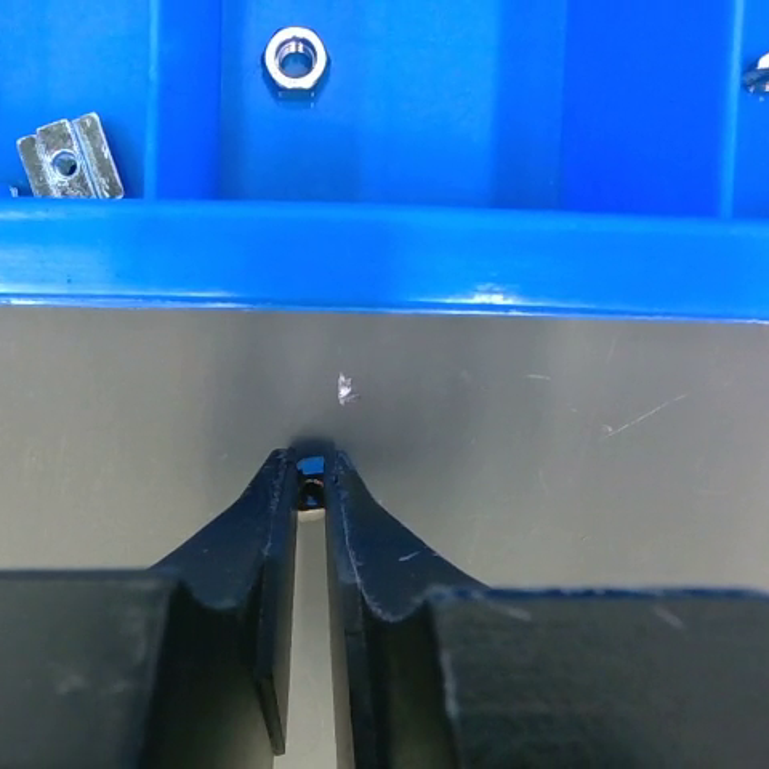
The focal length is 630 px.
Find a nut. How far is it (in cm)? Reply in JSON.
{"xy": [295, 60], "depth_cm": 14.3}
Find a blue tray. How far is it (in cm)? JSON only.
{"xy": [563, 112], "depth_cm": 14.3}
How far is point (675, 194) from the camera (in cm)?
10.3
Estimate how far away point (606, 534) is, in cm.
15.4
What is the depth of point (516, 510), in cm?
15.4
